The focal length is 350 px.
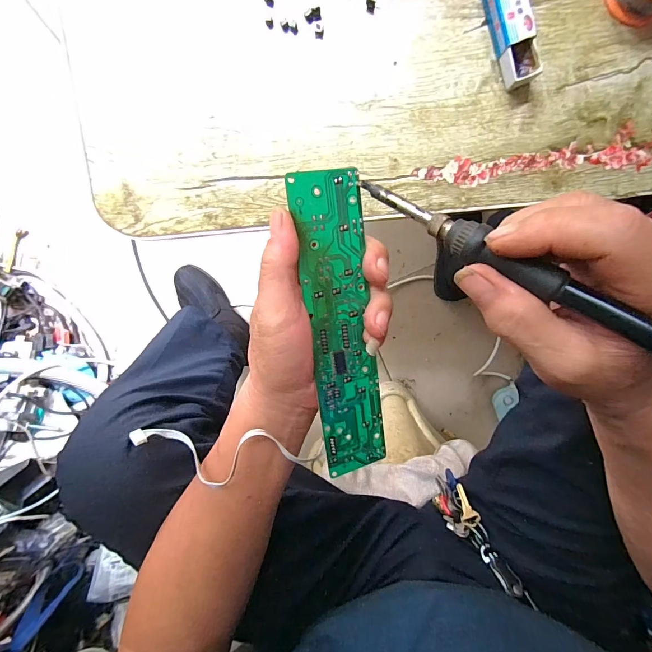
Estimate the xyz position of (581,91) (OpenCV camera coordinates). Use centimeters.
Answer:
(19.3, -17.7, 25.0)

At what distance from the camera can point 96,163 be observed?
29.4cm

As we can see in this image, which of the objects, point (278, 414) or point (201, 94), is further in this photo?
point (201, 94)

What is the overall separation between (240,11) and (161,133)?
109mm

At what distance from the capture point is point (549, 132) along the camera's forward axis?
258mm

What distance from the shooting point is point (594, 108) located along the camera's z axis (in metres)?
0.252

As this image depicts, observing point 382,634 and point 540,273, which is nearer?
point 540,273

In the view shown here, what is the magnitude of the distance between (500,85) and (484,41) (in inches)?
1.36

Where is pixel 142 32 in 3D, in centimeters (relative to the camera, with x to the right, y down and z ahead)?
(-14.2, -22.9, 27.1)

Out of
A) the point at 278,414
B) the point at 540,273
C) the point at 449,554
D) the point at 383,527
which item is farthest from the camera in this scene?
the point at 383,527

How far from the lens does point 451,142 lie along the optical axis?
265 millimetres

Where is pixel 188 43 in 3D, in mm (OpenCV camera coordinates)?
(-106, -221, 270)

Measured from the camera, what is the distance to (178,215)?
296 millimetres

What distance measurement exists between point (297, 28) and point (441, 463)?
54.6cm

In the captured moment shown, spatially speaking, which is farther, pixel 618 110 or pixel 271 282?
pixel 618 110

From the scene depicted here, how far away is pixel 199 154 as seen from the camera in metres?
0.284

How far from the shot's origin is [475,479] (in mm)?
421

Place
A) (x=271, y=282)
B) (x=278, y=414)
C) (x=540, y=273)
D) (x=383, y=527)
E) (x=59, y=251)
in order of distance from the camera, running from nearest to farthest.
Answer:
1. (x=540, y=273)
2. (x=271, y=282)
3. (x=278, y=414)
4. (x=383, y=527)
5. (x=59, y=251)

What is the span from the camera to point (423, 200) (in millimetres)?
277

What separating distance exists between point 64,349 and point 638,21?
1049 mm

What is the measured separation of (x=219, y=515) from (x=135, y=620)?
102 mm

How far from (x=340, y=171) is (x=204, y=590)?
30.9 centimetres

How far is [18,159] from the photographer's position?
2.557 ft
